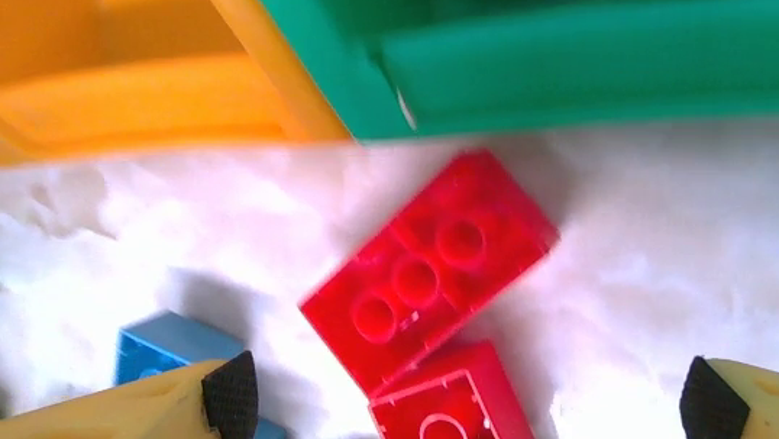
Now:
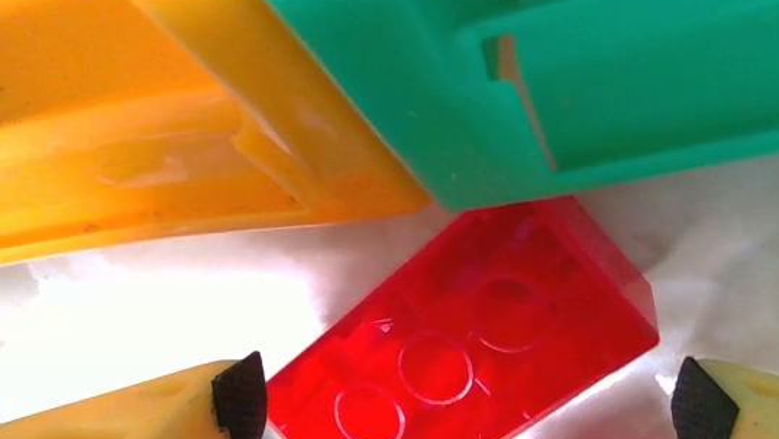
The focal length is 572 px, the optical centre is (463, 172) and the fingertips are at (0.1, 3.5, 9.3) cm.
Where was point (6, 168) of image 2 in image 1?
[118, 93]
